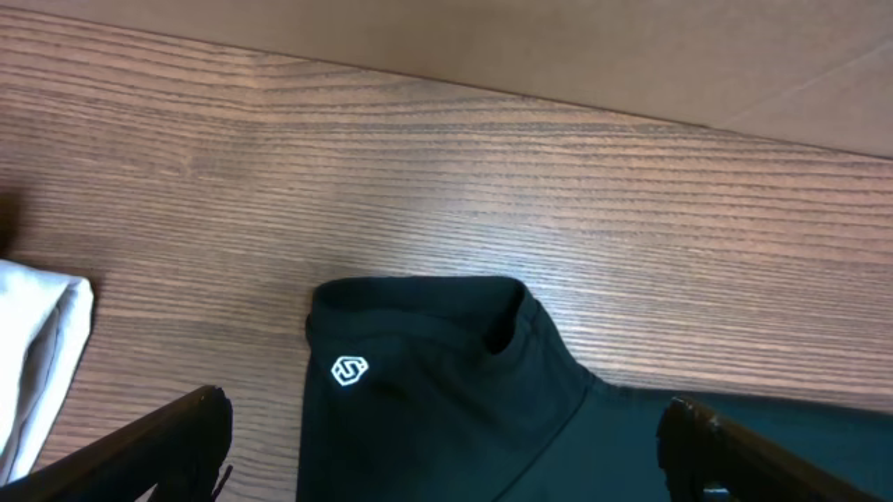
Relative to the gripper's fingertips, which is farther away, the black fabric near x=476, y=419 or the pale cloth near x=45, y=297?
pale cloth
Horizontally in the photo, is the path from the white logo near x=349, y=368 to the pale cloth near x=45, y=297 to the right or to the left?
left
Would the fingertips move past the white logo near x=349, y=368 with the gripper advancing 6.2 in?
Yes
